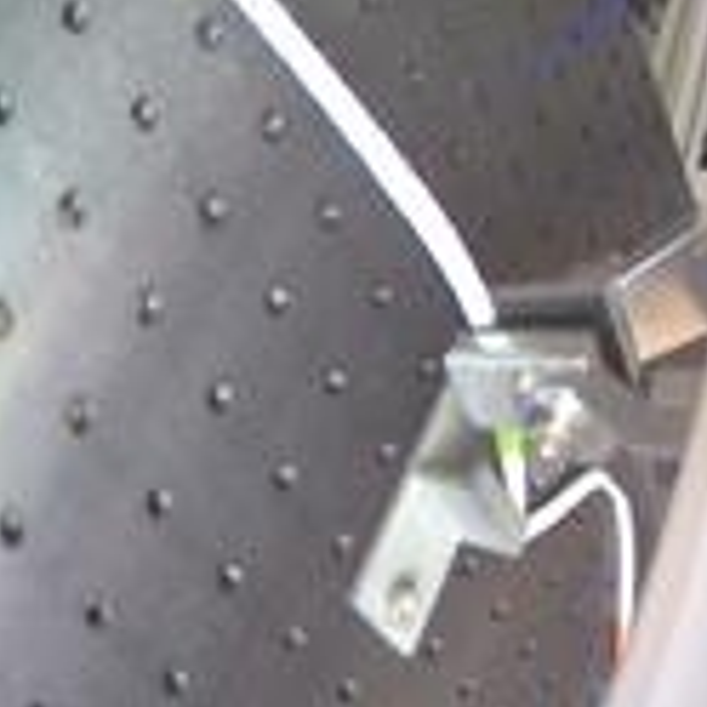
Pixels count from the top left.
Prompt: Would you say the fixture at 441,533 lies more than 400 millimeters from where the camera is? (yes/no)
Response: no

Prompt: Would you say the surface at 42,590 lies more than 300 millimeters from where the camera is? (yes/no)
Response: no

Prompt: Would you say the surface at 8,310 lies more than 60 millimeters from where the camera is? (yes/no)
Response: yes

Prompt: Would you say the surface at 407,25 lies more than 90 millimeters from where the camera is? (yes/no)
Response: yes

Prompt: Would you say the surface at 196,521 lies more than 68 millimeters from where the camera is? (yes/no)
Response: yes

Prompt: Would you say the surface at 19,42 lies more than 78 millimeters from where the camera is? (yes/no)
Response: yes

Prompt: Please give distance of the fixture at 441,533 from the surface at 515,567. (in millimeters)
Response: 45 millimeters

